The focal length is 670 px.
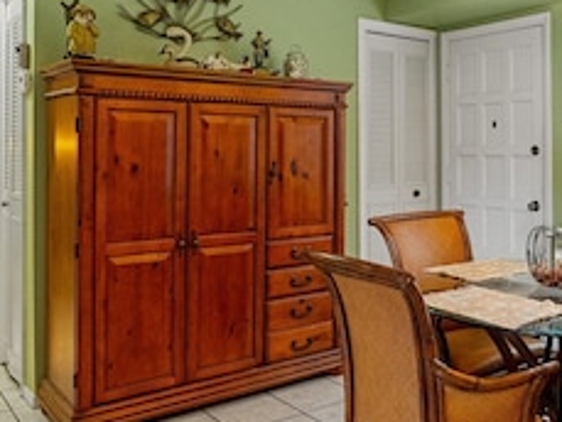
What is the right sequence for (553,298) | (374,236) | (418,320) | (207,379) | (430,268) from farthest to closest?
(374,236) > (207,379) > (430,268) > (553,298) > (418,320)

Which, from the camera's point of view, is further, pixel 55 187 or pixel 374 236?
pixel 374 236

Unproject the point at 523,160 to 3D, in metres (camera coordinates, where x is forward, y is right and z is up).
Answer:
(4.17, 1.60, 0.33)

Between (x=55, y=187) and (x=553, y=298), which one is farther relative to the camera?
(x=55, y=187)

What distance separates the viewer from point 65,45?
3689 millimetres

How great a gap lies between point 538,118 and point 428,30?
1215mm

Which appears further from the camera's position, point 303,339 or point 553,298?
point 303,339

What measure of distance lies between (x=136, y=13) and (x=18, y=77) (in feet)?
2.41

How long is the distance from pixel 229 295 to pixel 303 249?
0.46 m

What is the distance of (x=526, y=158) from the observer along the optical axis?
4.15m

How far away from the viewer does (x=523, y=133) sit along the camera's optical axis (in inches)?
163

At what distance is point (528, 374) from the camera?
1831 millimetres

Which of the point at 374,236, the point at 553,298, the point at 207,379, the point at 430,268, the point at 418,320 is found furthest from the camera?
the point at 374,236

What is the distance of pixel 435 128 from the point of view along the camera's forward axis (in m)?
4.87

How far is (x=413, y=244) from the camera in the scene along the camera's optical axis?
3.06 metres

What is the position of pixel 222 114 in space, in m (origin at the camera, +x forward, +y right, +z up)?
(3.53, -0.26, 0.49)

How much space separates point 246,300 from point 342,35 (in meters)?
1.93

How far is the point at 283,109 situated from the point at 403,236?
1067mm

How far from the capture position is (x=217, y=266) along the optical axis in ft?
11.7

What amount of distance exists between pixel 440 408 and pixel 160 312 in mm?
1961

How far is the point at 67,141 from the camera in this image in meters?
3.35

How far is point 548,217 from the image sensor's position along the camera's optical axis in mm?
4038

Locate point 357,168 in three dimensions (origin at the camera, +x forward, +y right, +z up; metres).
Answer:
(4.61, 0.54, 0.30)
